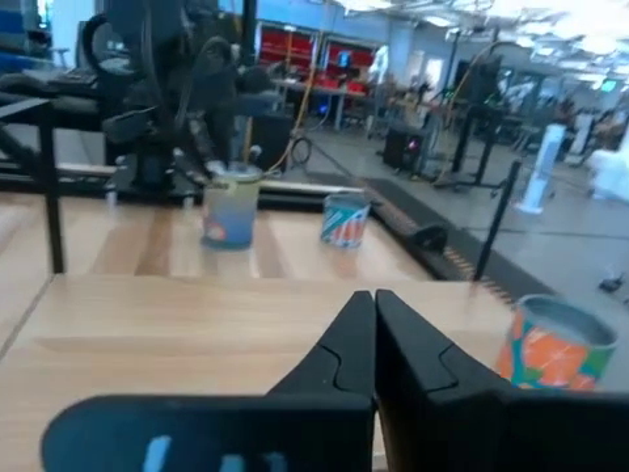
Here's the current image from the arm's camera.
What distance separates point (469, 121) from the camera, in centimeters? Roughly 403.9 cm
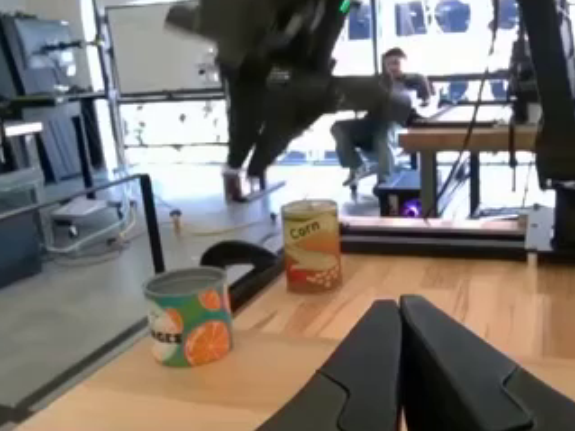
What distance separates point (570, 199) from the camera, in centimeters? Roughly 69.9 cm
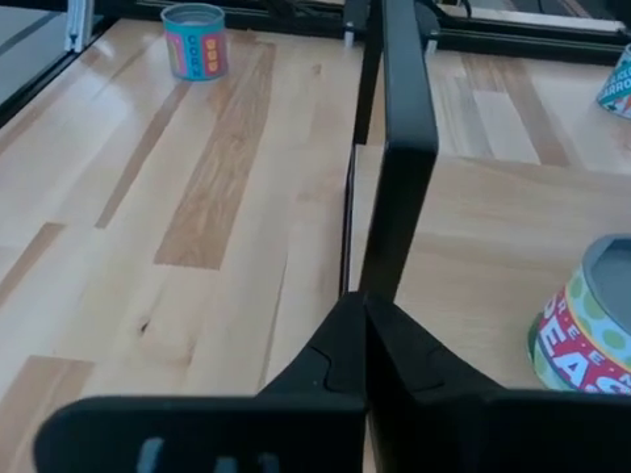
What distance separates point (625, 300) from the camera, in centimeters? Roughly 17.1 cm
